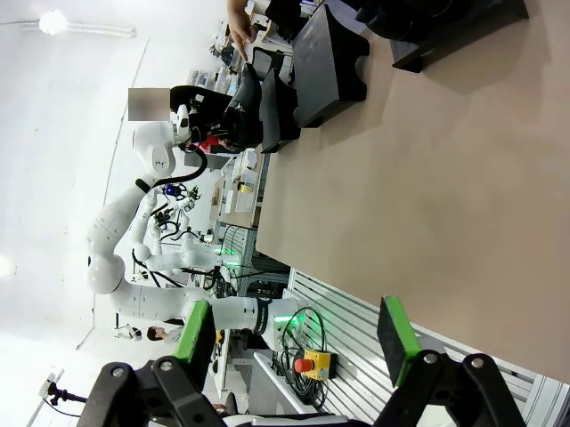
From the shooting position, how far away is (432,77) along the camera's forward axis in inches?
16.83

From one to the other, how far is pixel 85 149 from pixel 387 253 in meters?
5.219

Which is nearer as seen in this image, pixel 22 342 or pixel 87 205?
pixel 22 342

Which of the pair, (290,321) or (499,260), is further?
(290,321)

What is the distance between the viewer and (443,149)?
1.298ft

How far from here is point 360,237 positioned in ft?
1.862

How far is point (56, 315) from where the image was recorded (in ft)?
12.967

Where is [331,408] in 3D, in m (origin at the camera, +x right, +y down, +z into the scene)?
(0.124, 0.512, 0.767)

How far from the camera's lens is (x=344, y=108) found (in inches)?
27.08

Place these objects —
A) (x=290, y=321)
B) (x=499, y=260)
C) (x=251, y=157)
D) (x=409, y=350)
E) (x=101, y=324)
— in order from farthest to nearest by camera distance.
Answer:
1. (x=101, y=324)
2. (x=251, y=157)
3. (x=290, y=321)
4. (x=499, y=260)
5. (x=409, y=350)

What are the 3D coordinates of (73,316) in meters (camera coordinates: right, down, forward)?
(-3.258, 1.480, 4.058)

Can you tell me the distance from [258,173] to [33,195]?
13.924 feet

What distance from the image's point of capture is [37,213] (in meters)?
3.967

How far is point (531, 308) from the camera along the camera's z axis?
0.238m

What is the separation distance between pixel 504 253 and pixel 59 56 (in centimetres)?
641.2

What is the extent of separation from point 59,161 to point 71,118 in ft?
2.414

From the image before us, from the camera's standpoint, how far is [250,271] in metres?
2.093

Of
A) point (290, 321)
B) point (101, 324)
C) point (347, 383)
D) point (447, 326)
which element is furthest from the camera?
point (101, 324)

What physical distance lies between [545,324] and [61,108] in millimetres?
5903

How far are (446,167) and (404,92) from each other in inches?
7.16

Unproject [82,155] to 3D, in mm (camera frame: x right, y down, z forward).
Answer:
(-3194, -1015, 4312)

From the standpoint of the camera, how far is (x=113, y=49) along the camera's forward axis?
15.006 feet

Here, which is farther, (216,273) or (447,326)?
(216,273)
